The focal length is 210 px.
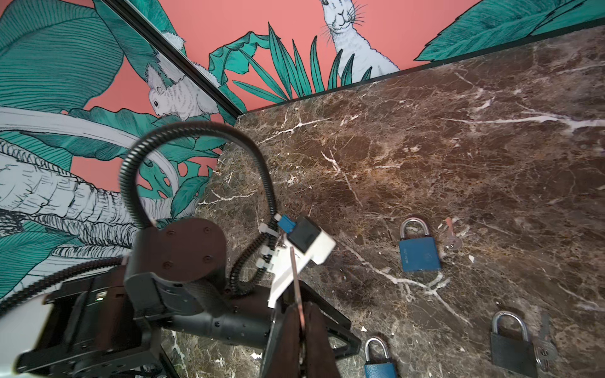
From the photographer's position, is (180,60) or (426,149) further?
(180,60)

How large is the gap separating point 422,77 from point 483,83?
0.103m

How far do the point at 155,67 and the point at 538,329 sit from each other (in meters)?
0.962

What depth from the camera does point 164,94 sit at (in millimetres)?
684

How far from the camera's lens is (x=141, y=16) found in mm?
606

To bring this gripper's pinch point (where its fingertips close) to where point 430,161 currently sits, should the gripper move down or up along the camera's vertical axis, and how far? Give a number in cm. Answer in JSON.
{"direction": "up", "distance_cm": 10.1}

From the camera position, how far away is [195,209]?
31.01 inches

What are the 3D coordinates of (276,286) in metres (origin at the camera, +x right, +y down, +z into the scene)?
(-0.024, 0.087, 0.217)

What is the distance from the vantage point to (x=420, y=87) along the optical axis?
401 millimetres

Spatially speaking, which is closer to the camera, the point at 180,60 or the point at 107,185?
the point at 107,185

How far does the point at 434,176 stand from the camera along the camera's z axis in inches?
12.73

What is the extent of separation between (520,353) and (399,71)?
0.486 metres

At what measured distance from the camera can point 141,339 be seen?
0.182 m

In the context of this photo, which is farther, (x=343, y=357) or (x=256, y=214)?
(x=256, y=214)

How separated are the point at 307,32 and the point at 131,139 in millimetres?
571

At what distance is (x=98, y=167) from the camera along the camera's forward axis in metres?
0.580

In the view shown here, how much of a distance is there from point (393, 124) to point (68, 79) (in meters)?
0.777

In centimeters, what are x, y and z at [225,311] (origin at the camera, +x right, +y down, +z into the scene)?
(-7.0, 10.3, 20.1)

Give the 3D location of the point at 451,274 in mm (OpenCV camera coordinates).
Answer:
(191, 92, 266)

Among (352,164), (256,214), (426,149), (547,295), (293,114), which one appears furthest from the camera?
(293,114)

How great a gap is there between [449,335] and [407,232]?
0.401 ft

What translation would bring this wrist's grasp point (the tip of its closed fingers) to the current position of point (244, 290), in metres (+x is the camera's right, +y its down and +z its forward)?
(-0.056, 0.041, 0.123)

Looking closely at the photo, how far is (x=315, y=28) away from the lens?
1.528 feet

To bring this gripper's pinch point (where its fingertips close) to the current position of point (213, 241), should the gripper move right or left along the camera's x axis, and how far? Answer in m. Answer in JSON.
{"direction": "left", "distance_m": 0.071}

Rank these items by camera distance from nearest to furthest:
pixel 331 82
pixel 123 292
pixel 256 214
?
1. pixel 123 292
2. pixel 256 214
3. pixel 331 82

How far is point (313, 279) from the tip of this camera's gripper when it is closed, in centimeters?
29.2

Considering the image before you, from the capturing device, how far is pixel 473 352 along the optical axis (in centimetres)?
23.0
